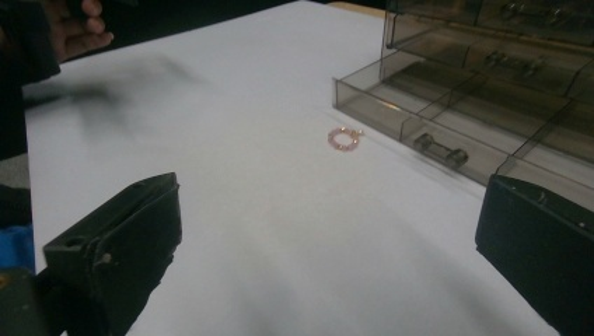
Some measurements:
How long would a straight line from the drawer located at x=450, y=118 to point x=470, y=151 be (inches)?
It comes to 3.0 inches.
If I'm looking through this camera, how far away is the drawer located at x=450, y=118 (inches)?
Around 10.2 inches.
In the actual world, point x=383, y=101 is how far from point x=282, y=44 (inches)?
Roughly 9.9 inches.
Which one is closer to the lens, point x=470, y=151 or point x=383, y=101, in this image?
point x=470, y=151
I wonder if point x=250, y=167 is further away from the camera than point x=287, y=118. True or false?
false
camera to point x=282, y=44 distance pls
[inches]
Estimated at 17.2 inches.
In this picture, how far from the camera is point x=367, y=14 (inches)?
Its depth is about 20.6 inches.
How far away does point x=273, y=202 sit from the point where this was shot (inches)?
About 8.1 inches.
